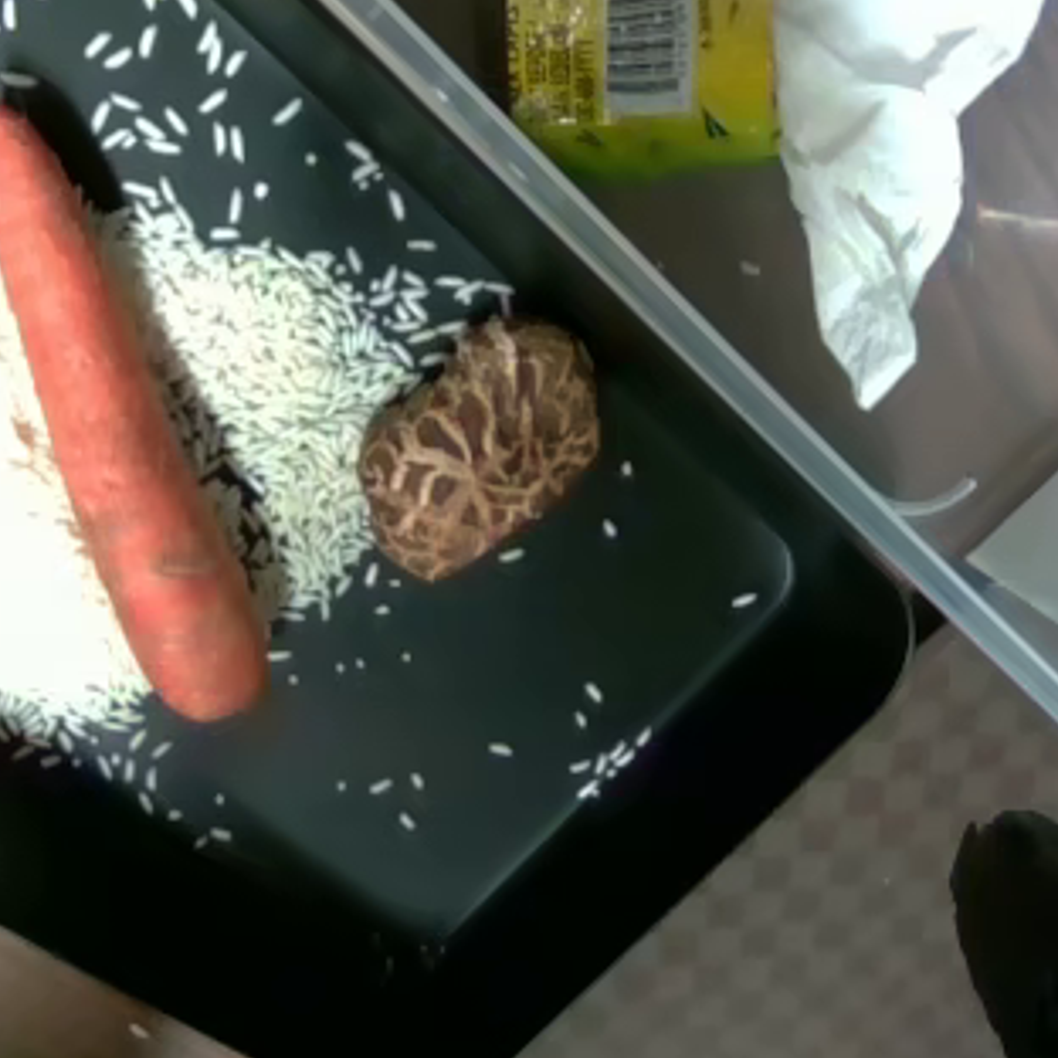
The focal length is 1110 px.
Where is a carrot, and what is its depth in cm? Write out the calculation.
Location: (174, 581)
Endpoints: (47, 429), (153, 384)
Size in pixels = sqrt((153 - 47)**2 + (429 - 384)**2) = 115 px
True size ~ 2.3 cm
Distance = focal length * true size / size in pixels = 1110 * 2.3 / 115 = 22.2 cm
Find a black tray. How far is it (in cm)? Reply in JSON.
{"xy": [371, 947], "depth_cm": 30.9}
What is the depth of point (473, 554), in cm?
24.9
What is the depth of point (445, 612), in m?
0.28
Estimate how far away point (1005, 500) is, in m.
0.29
